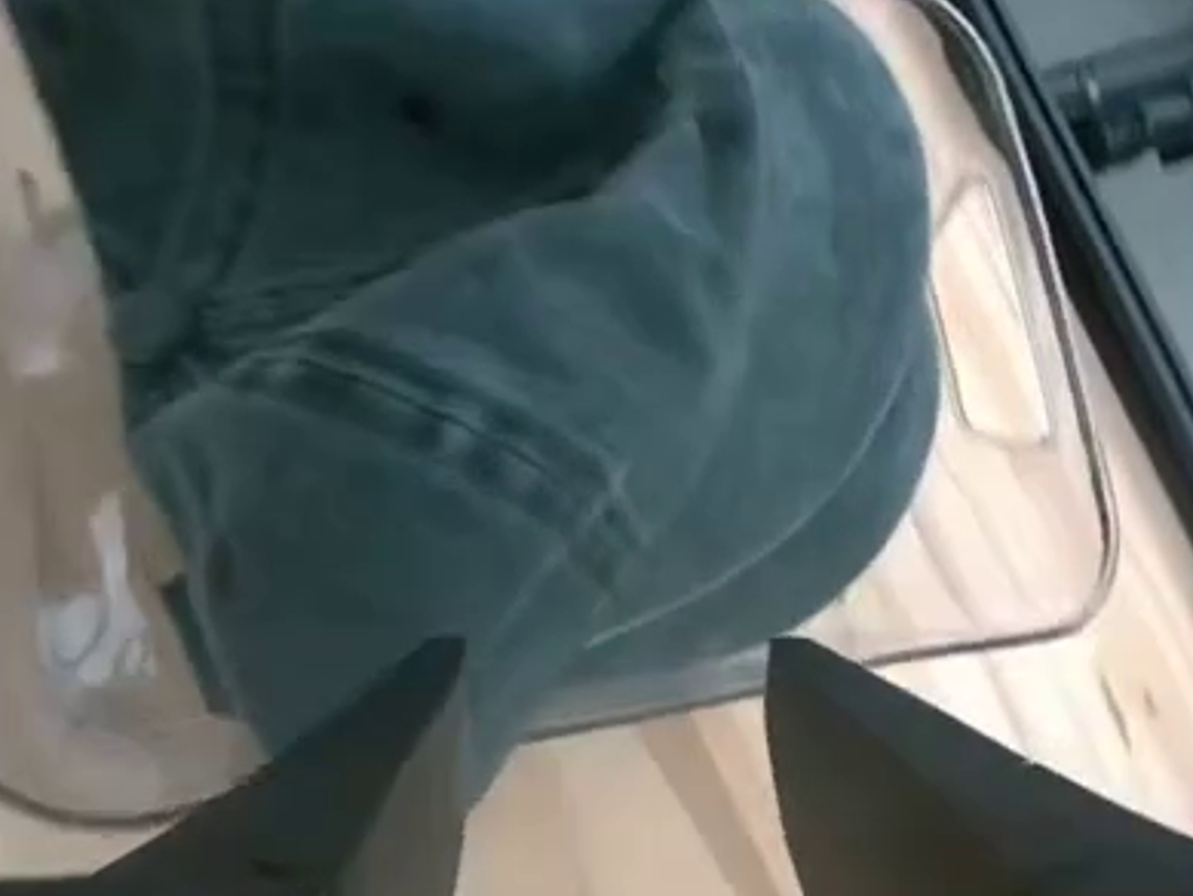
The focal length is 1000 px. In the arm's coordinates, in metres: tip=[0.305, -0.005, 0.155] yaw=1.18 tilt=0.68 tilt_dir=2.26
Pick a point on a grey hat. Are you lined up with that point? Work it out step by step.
Grey hat: pixel (498, 471)
Going straight down, the gripper lands at: (346, 717)
Gap right in the picture ≈ -0.002 m
Gap up in the picture ≈ 0.034 m
Picture right, in the arm's axes = (cos(yaw), sin(yaw)) = (cos(1.18), sin(1.18)) = (0.381, 0.925)
Picture up, in the arm's axes = (-sin(yaw), cos(yaw)) = (-0.925, 0.381)
Move = gap right * picture right + gap up * picture up = -0.002 * (0.381, 0.925) + 0.034 * (-0.925, 0.381) = (-0.032, 0.011) m
New position = tip + move = (0.305, -0.005) + (-0.032, 0.011) = (0.273, 0.006) m
Distance to move = sqrt((-0.032)^2 + 0.011^2) = 0.034 m
Lined up (within 0.02 m)? 0.034 >= 0.02, so no
